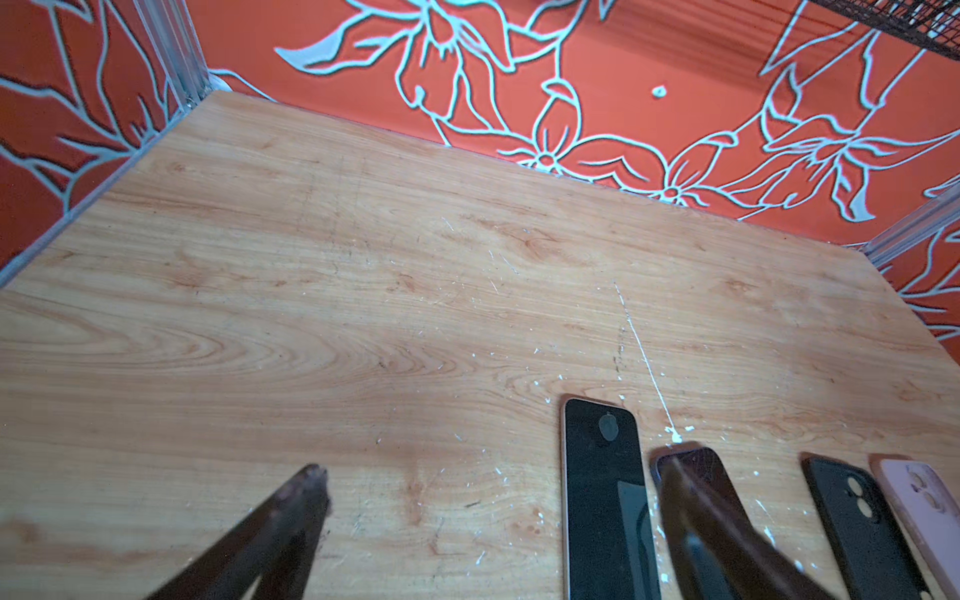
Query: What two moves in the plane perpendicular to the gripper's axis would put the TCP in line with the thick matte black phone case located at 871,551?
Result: 13.4 in right, 9.5 in down
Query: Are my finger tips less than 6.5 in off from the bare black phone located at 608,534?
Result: no
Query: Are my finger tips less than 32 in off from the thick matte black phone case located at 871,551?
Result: yes
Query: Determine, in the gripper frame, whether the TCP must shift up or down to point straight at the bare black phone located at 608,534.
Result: down
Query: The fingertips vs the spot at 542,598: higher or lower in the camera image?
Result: higher
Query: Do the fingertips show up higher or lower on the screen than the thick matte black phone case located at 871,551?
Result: higher
